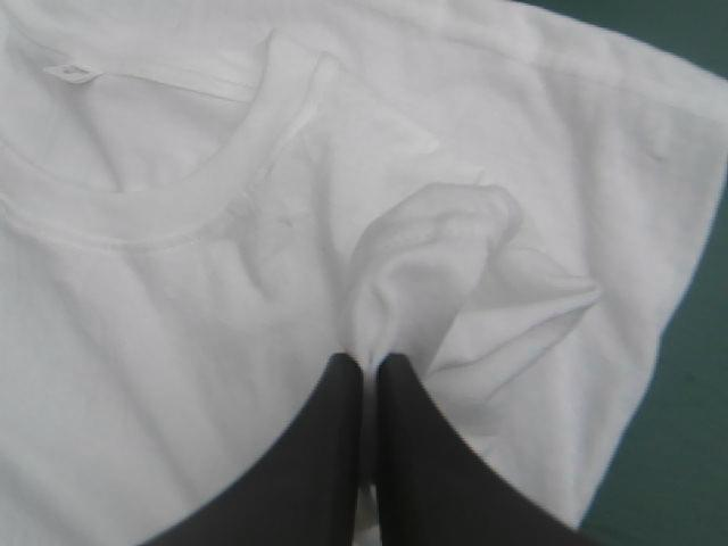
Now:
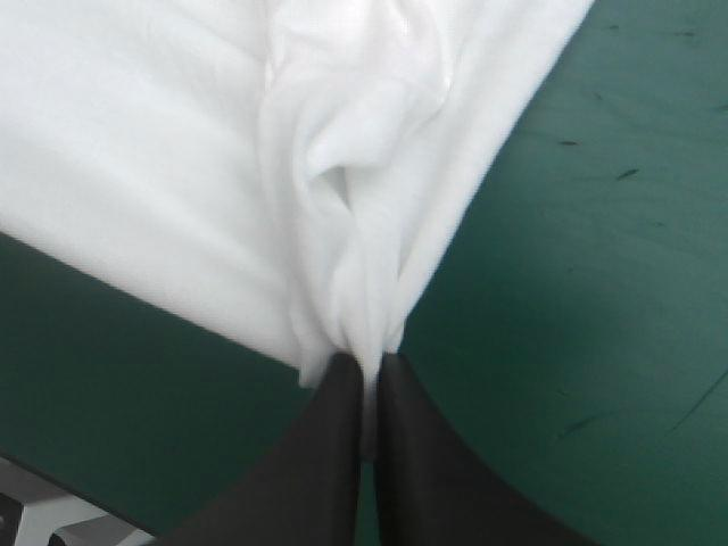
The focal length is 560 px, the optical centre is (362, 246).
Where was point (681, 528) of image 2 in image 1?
out of view
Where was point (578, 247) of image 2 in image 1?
out of view
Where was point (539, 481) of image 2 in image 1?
out of view
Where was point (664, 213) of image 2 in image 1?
out of view
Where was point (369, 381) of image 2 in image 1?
on the gripper
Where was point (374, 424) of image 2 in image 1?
on the gripper
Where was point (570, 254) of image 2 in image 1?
out of view
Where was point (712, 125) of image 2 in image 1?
out of view
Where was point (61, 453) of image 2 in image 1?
out of view
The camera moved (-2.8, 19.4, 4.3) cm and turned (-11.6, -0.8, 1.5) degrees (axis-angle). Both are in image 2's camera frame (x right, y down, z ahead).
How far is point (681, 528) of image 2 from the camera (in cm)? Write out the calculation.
In image 1: out of view, so can't triangulate
Depth by eye ≈ 17.2 cm
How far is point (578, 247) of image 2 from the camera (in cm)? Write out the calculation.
In image 1: out of view, so can't triangulate
Depth by eye ≈ 17.0 cm
